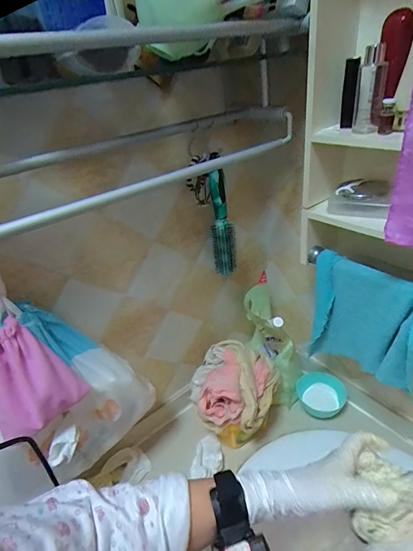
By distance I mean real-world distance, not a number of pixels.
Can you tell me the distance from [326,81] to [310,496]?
0.49m

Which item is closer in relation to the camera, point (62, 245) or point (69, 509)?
point (69, 509)

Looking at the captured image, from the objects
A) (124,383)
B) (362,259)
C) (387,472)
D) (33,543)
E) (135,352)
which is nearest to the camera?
(33,543)

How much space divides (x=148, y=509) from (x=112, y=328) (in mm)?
307

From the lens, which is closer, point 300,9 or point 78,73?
point 78,73

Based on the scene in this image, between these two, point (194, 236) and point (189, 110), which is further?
point (194, 236)

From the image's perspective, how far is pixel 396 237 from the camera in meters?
0.39

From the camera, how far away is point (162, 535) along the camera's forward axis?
0.33 metres

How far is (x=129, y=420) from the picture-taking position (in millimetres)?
546

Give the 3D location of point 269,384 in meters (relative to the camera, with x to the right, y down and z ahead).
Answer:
(0.120, 0.208, 0.637)

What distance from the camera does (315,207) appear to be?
20.32 inches

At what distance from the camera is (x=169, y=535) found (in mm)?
334

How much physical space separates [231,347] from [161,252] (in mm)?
245

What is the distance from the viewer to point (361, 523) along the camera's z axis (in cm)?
34.8

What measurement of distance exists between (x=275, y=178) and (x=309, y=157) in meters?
0.18

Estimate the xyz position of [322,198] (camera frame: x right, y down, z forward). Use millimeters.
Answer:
(178, -119, 514)

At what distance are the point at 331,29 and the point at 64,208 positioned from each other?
0.38 meters

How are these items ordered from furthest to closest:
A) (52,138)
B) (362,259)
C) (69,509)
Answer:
(362,259) → (52,138) → (69,509)

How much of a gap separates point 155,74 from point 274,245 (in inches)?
16.80

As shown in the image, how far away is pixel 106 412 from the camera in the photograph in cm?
50.5

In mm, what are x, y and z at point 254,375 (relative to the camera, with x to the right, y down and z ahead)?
(90, 186, 624)

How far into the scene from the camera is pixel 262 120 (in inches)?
23.03

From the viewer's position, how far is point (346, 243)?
1.929 feet
